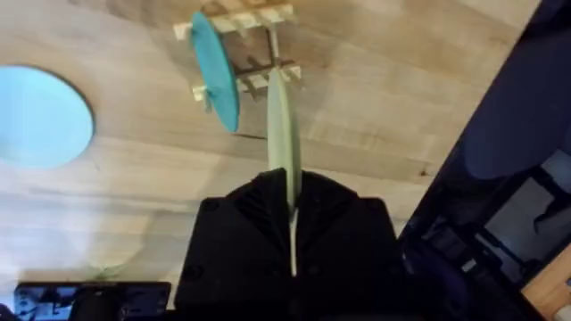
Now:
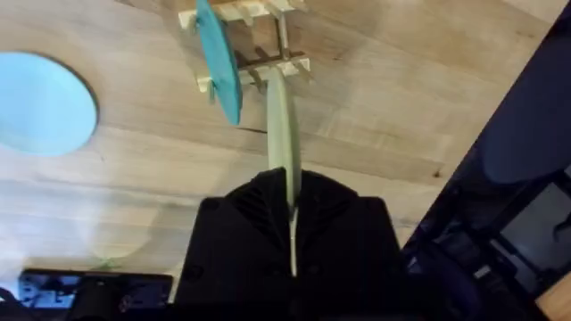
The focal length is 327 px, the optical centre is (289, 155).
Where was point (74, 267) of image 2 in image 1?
[70, 278]
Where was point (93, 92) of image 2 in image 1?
[89, 104]
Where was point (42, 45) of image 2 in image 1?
[39, 60]
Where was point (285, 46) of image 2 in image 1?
[277, 55]
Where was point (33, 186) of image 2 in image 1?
[29, 199]
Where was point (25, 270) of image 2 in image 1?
[20, 284]
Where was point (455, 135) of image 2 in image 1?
[438, 135]
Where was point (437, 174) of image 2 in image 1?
[423, 172]
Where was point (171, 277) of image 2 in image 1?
[169, 284]
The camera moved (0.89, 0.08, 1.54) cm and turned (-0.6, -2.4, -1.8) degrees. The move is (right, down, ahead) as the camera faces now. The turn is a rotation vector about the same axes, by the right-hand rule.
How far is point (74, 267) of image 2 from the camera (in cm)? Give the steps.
Same point in image 1: (70, 278)
Lens distortion: small
Without the rotation = (70, 278) rotated by (0.6, 2.4, 1.8) degrees = (87, 264)
Shift in x = 87 - 74 = 13 px
Pixels from centre = 87 - 289 = -202 px
Depth = (focal length × move right - pixels from centre × move ahead) / shift = (327 × 0.89 - (-202) × 1.54) / 13 = (291.03 - (-311.08)) / 13 = 602.11 / 13 = 46.3 cm
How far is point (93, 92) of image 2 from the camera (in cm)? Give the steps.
Same point in image 1: (89, 104)
Lens distortion: small
Without the rotation = (89, 104) rotated by (0.6, 2.4, 1.8) degrees = (109, 96)
Shift in x = 109 - 93 = 16 px
Pixels from centre = 109 - 289 = -180 px
Depth = (focal length × move right - pixels from centre × move ahead) / shift = (327 × 0.89 - (-180) × 1.54) / 16 = (291.03 - (-277.2)) / 16 = 568.23 / 16 = 35.5 cm
